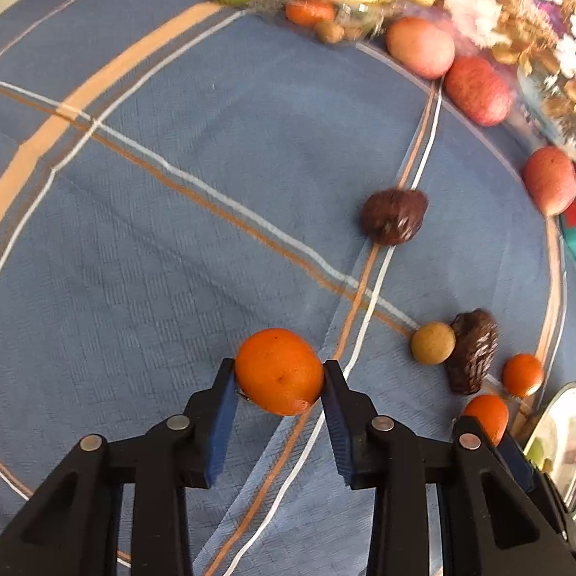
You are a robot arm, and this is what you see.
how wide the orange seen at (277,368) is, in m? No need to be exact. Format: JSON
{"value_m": 0.03}
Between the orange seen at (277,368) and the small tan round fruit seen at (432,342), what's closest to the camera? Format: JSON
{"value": "orange"}
